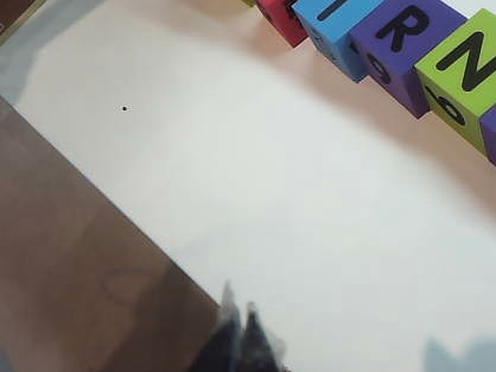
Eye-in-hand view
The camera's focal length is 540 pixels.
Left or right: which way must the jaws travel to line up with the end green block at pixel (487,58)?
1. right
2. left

1

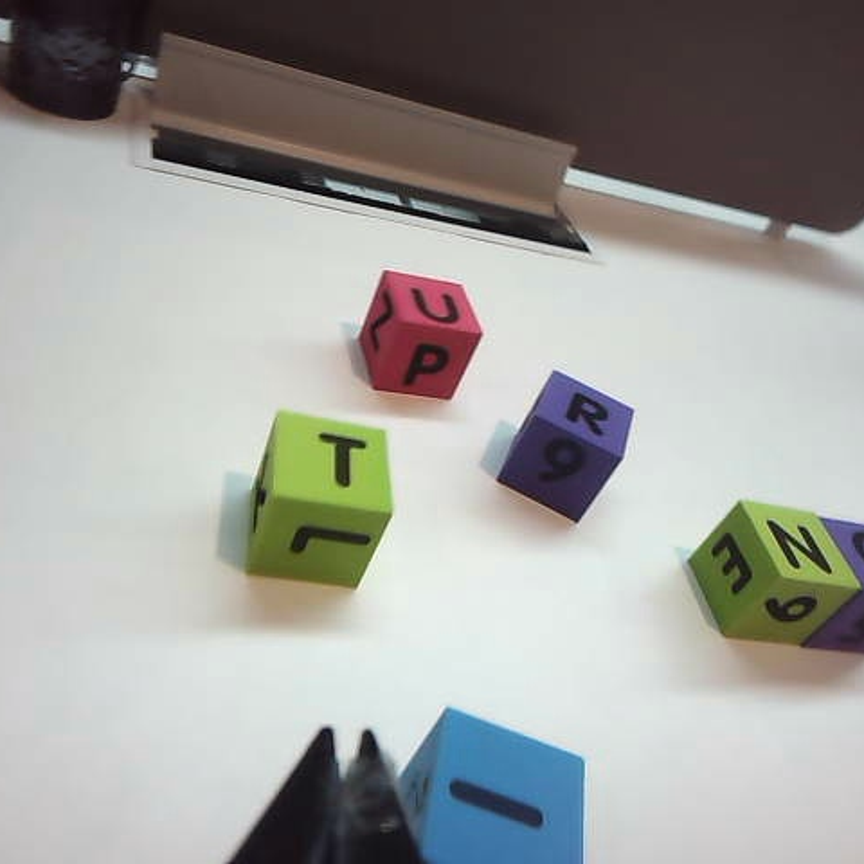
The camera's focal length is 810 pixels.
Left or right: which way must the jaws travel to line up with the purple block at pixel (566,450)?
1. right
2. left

1

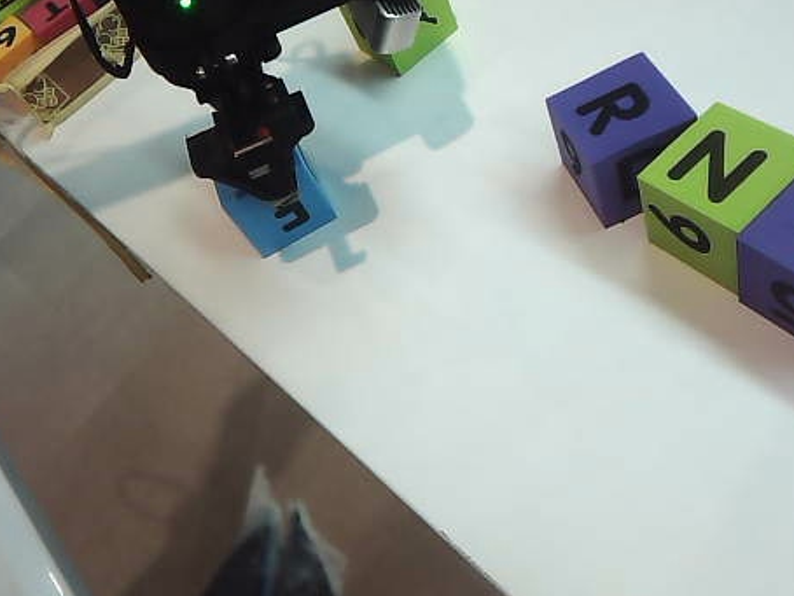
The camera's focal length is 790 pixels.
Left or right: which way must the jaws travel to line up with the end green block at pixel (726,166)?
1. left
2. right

2

